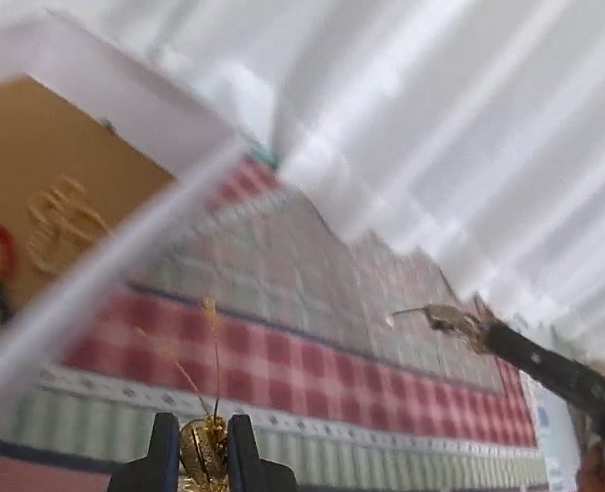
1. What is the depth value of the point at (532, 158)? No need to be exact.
around 67 cm
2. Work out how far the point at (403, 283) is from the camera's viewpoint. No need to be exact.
around 68 cm
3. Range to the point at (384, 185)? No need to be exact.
around 59 cm
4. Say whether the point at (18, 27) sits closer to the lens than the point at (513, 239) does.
yes
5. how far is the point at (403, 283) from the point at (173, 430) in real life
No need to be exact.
around 61 cm
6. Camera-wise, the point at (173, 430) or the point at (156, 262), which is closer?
the point at (173, 430)
